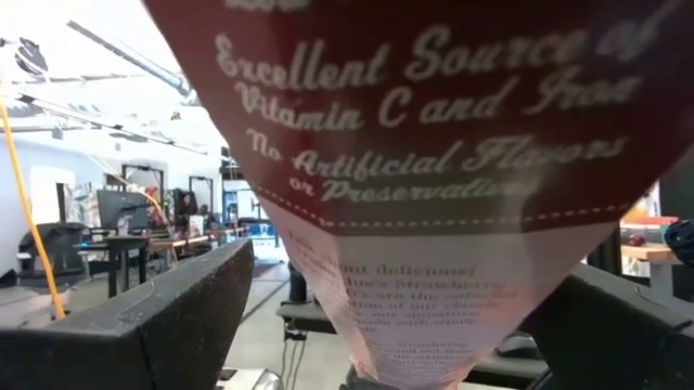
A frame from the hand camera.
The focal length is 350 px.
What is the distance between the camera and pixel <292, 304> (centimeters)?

100.5cm

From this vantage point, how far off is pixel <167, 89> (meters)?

4.794m

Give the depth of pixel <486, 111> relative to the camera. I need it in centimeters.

4.7cm

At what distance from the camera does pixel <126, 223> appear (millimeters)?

4125mm

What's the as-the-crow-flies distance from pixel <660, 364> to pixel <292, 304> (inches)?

39.7in

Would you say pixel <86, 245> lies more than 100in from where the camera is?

yes

